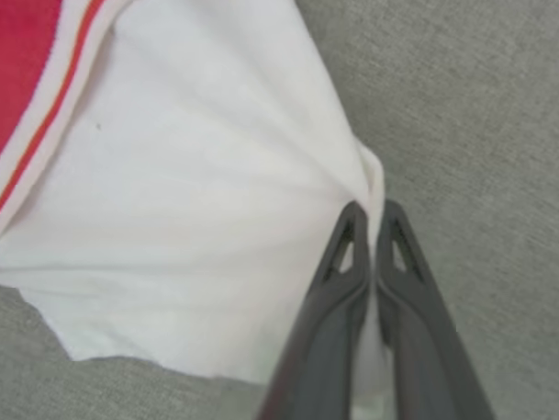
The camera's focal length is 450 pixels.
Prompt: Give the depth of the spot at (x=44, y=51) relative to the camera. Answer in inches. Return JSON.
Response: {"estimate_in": 6.1}

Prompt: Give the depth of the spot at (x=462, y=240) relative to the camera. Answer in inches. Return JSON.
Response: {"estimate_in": 6.3}

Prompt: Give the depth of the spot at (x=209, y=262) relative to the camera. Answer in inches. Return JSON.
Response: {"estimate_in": 5.8}

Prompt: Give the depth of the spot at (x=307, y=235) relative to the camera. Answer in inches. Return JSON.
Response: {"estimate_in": 5.3}

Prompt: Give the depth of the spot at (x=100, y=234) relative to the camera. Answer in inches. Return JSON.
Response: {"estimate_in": 6.1}

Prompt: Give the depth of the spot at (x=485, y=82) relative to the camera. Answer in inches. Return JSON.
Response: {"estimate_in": 6.1}

